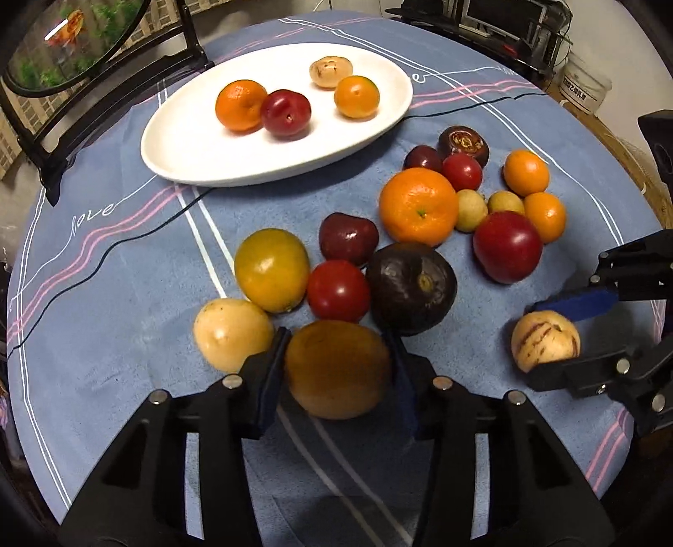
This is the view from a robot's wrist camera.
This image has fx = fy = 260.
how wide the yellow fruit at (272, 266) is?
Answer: 36 millimetres
